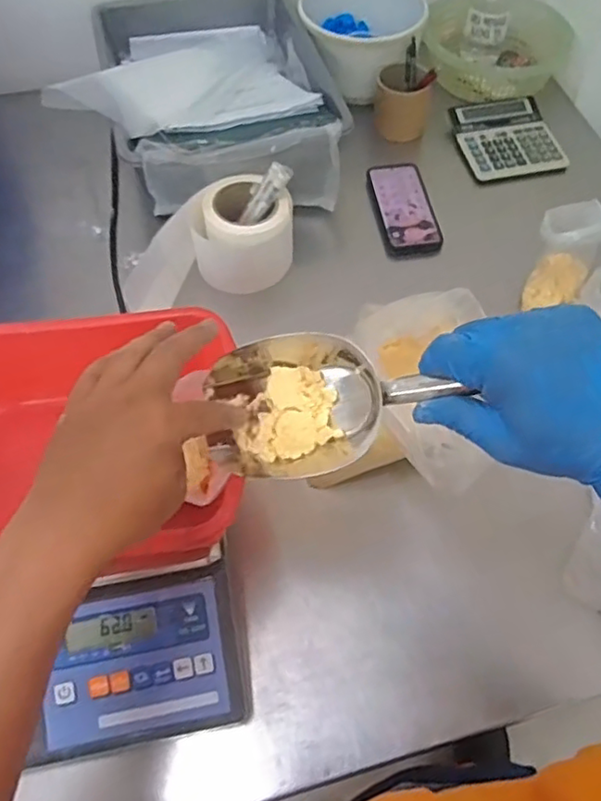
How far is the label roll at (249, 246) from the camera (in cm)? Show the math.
Endpoints: (242, 174), (242, 295)
Physical size ≈ 15.4 cm
Apparent size = 295 - 174 = 121 px
Focal length ≈ 620 px
Distance from the camera = focal length · physical size / apparent size = 620 · 15.4 / 121 = 78.9 cm
